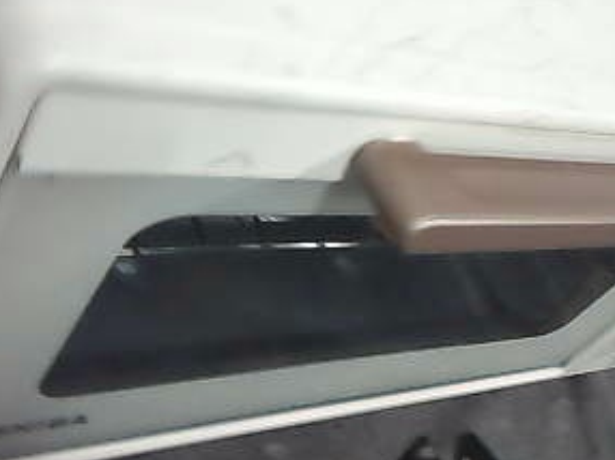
[request] quick check: the spot at (536, 409) or the spot at (80, 424) closer to cam?
[reply] Pretty sure it's the spot at (80, 424).
[request] Tell me the distance from the viewpoint to the spot at (151, 26). Measure in centimetres.
[reply] The depth is 19.0 cm.
[request] Please report the distance between the lens and the spot at (444, 173). Measure in centimetres.
[reply] I'd estimate 23.3 cm.
[request] What is the depth value of the spot at (512, 396)? Measure in centimetres.
[reply] About 48.8 cm.
